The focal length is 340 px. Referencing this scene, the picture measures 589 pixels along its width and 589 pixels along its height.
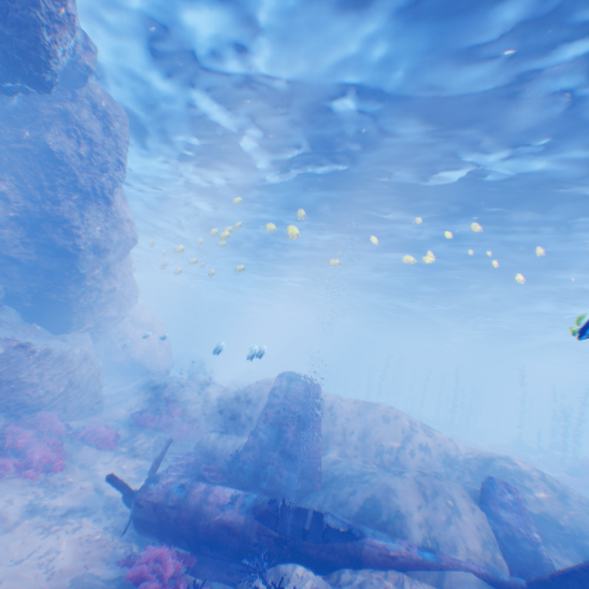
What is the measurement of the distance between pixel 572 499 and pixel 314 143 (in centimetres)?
1449

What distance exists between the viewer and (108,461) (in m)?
11.8

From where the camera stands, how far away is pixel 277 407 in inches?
486

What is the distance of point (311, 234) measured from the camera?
23.1 m

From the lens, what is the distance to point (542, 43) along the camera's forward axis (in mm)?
8436

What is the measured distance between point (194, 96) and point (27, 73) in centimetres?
553

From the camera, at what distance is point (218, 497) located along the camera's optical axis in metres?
7.99

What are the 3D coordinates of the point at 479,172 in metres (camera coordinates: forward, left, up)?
(13.39, -7.02, 4.57)

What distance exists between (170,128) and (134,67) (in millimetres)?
2995

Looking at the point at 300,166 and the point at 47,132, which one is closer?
the point at 47,132

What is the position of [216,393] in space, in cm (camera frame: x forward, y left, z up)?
(1828, 421, -542)

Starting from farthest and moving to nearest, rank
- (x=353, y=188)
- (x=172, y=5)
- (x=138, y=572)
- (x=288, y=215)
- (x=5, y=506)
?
(x=288, y=215) → (x=353, y=188) → (x=172, y=5) → (x=5, y=506) → (x=138, y=572)

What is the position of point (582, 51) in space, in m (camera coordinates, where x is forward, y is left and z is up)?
(8.42, -6.69, 5.63)

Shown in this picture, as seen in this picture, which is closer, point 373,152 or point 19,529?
point 19,529

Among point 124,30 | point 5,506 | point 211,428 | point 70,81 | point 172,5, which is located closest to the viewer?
point 5,506

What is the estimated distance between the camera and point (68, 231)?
1288cm

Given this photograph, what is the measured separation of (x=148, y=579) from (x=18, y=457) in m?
5.90

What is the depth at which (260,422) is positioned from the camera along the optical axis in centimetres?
1167

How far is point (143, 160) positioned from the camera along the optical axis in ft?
58.7

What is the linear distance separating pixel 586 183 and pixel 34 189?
19.8 metres

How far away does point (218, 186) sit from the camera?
748 inches

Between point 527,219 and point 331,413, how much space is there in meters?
12.4

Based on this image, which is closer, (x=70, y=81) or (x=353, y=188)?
(x=70, y=81)
